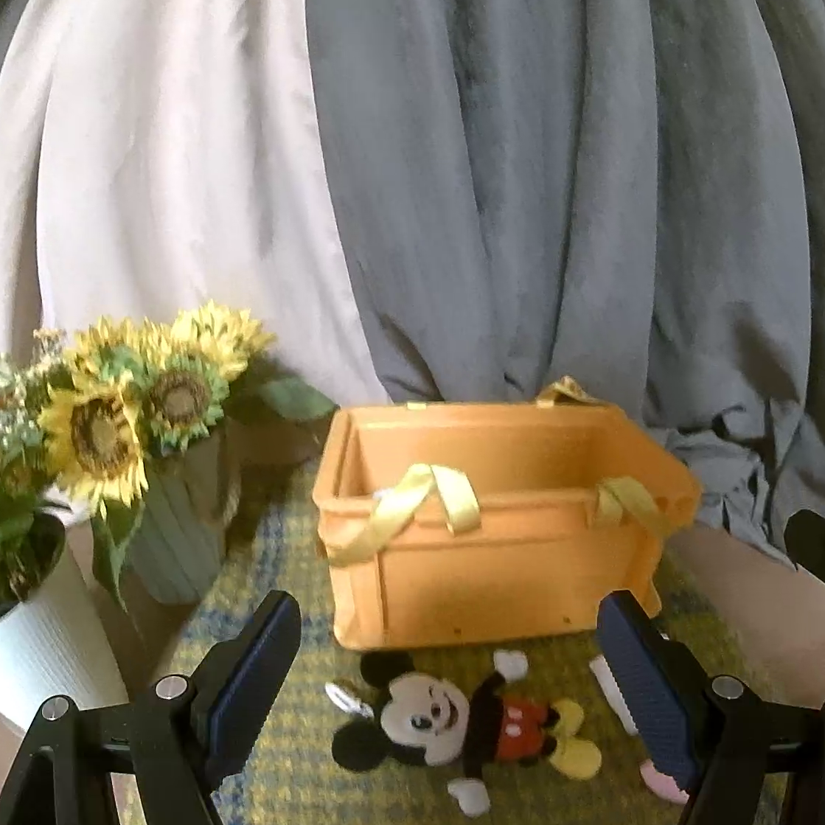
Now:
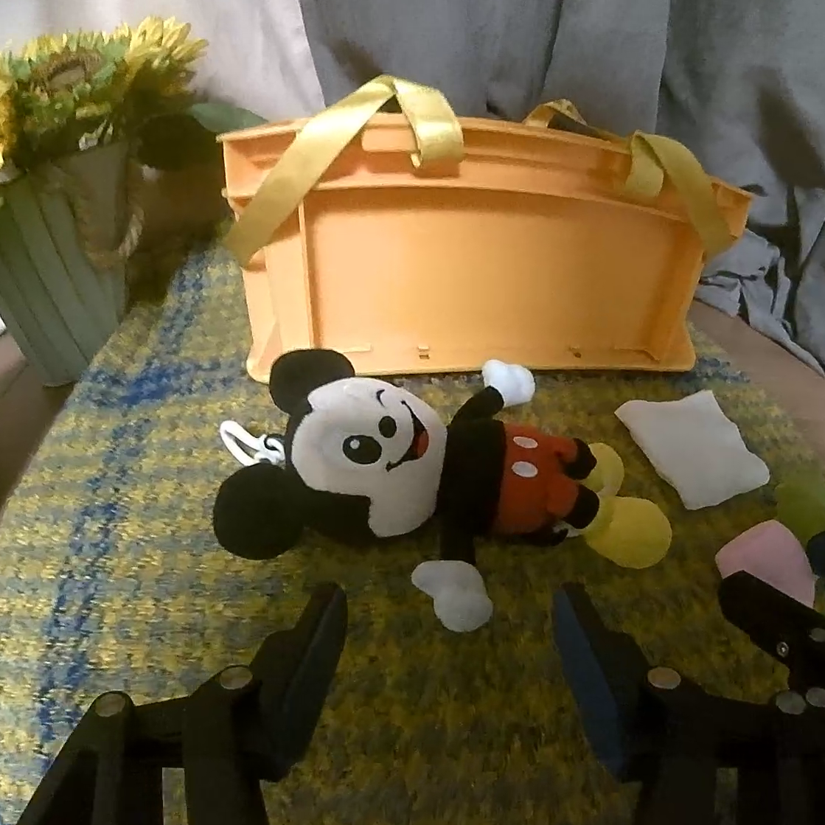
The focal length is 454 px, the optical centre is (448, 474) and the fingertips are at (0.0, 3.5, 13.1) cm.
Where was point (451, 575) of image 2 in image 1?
[469, 787]
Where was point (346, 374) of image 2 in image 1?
[410, 668]
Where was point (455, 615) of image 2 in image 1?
[469, 808]
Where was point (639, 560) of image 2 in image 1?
[582, 774]
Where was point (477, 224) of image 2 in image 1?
[492, 555]
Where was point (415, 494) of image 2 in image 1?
[450, 745]
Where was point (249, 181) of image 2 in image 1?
[338, 532]
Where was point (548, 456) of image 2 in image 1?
[528, 721]
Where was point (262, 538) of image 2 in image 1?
[360, 761]
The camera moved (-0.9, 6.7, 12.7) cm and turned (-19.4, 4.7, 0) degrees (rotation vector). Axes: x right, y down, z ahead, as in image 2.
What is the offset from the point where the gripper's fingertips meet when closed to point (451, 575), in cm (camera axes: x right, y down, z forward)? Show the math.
Match in image 1: (469, 787)
Lens distortion: too large to triangulate
Depth: about 13.4 cm
Right of the camera = (x - centre x) * depth / focal length = (451 - 448) * 13.4 / 454 = 0.1 cm
Down from the camera = (y - centre y) * depth / focal length = (575 - 474) * 13.4 / 454 = 3.0 cm
From the fingertips = (right, down, depth) - fingertips = (0.1, 3.0, 13.4) - (0.0, 3.5, 13.1) = (0.1, -0.5, 0.3) cm
Is that point where the fingertips would close? yes
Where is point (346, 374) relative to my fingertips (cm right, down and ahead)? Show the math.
Match in image 1: (410, 668)
Lens distortion: too large to triangulate
Depth: about 16.6 cm
Right of the camera: about -3.9 cm
Down from the camera: about -3.8 cm
From the fingertips = (right, down, depth) - fingertips = (-3.9, -3.8, 16.6) - (0.0, 3.5, 13.1) = (-3.9, -7.3, 3.5) cm
Is that point where the fingertips would close? no
